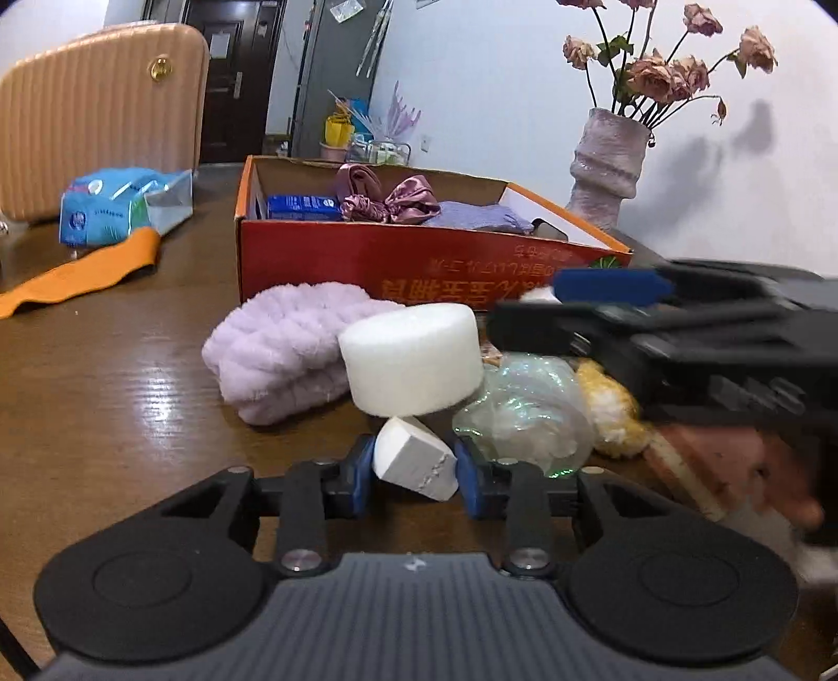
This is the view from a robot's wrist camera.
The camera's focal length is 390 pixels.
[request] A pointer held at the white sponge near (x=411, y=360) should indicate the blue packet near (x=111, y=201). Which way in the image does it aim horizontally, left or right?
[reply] left
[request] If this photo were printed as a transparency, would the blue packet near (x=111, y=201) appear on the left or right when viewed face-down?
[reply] right
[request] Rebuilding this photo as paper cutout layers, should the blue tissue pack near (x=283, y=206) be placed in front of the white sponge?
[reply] no
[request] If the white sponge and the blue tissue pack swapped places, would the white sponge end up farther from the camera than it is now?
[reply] yes
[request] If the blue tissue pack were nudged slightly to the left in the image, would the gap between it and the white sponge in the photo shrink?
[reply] no
